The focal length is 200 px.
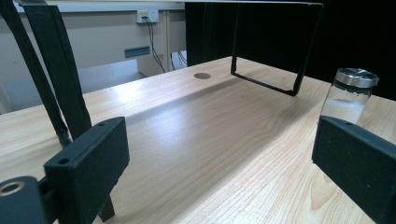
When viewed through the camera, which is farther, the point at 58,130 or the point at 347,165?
the point at 58,130

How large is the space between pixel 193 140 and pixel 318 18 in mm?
386

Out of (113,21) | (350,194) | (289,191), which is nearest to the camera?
(350,194)

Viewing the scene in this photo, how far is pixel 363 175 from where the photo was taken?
0.233 ft

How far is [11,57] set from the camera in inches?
46.43

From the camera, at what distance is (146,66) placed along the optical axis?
2.21 metres

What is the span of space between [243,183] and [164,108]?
270mm

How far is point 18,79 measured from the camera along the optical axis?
123.7 cm

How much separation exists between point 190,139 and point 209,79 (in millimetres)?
332

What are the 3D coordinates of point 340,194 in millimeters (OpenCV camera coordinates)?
(201, 117, 284)

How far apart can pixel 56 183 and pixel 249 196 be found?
0.875 feet

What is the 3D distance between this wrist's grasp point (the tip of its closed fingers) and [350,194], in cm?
6.6

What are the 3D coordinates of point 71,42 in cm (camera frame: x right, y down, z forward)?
(-85.1, -46.9, 135.2)

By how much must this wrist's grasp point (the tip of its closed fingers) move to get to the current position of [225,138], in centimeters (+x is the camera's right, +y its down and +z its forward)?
(4.4, 4.4, 28.4)

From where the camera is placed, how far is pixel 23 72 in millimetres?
1240

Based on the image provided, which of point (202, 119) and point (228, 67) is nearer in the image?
point (202, 119)

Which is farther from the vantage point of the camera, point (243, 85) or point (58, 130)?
point (243, 85)

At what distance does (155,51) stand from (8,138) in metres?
1.53

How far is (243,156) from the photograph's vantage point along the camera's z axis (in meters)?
0.35

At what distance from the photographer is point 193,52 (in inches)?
70.23

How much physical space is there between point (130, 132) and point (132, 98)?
15.6 cm

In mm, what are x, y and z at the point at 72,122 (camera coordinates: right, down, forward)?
(-97, 8, 155)

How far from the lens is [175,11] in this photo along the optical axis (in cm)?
176.4

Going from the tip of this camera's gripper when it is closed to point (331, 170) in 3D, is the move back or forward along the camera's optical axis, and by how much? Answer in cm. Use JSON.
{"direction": "back", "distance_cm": 2.7}

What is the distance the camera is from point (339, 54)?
1.00m

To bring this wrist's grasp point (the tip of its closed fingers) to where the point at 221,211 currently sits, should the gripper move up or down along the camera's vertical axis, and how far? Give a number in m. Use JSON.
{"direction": "down", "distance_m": 0.121}

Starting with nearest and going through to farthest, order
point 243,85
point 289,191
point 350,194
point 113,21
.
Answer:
1. point 350,194
2. point 289,191
3. point 243,85
4. point 113,21
